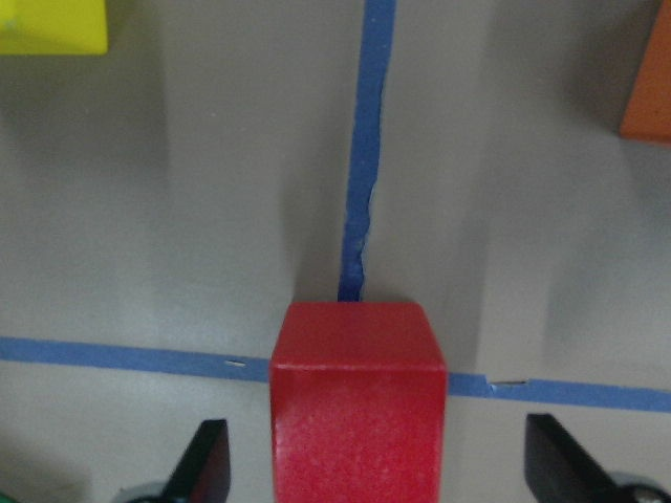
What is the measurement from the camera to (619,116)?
0.521 ft

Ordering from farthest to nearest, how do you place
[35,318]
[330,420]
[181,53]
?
[35,318] → [181,53] → [330,420]

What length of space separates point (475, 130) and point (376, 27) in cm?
4.6

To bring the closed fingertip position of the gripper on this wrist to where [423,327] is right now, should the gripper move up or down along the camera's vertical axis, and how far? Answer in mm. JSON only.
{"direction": "up", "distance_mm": 35}

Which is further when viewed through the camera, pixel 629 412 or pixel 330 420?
pixel 629 412

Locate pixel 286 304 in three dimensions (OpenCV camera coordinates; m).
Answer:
(-0.020, 0.021, 0.178)

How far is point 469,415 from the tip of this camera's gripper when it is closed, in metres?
0.049

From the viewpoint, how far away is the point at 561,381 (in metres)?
0.185

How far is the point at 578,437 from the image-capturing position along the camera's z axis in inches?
7.51

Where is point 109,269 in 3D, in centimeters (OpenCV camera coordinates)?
(-8.4, 0.8, 17.5)

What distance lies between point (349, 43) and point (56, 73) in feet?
0.317

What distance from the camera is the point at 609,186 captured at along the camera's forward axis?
16.5 cm

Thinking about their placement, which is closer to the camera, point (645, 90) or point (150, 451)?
point (645, 90)

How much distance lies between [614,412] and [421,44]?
6.13 inches

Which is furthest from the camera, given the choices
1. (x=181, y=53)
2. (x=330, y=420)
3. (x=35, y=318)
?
(x=35, y=318)

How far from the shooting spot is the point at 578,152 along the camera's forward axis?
0.162 meters

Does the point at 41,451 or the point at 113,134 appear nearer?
the point at 113,134

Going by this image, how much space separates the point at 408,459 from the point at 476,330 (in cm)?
6.0

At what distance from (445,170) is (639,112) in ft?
0.202

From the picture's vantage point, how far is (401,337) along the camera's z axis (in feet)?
0.482

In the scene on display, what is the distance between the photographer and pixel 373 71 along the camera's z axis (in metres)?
0.156

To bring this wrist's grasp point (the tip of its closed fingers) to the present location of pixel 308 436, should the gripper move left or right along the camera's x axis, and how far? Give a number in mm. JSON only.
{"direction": "left", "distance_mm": 20}

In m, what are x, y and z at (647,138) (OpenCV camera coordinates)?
(0.094, -0.034, 0.148)

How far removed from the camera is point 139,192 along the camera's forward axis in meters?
0.168

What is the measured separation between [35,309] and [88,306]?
20mm

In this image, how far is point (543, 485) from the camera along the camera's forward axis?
0.133m

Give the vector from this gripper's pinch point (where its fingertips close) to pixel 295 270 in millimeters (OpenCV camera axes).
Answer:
(-28, -52, 15)
